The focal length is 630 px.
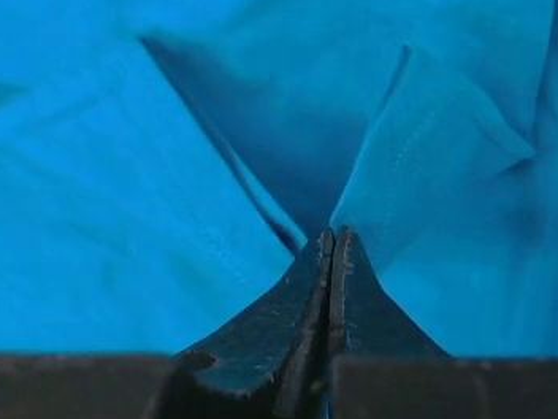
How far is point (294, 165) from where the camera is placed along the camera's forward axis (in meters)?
0.224

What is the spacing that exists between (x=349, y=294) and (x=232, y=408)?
5.9cm

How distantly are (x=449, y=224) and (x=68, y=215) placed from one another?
149 millimetres

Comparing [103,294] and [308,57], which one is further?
[103,294]

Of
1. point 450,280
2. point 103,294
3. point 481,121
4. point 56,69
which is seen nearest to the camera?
point 481,121

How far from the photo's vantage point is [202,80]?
0.226 metres

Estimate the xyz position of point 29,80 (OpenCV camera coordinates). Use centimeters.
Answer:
(-9.2, -4.9, 24.3)

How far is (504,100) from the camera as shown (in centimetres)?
19.6

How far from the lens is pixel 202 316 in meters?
0.252

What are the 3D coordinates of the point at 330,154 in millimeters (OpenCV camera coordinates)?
(18, -19, 219)

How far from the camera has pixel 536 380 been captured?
32mm

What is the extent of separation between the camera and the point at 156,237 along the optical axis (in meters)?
0.247

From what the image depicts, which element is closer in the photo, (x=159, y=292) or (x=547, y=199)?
(x=547, y=199)

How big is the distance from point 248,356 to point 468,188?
14.8 cm

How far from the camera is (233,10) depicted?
0.214 metres

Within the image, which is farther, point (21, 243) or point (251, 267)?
point (21, 243)

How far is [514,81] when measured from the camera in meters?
0.193

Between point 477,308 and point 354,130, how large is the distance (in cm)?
7.8

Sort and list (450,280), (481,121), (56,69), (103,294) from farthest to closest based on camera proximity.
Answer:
1. (103,294)
2. (56,69)
3. (450,280)
4. (481,121)

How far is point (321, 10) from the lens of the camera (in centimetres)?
20.7

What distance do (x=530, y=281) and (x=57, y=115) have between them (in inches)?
7.19

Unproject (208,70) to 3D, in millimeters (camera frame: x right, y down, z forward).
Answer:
(-25, -49, 224)
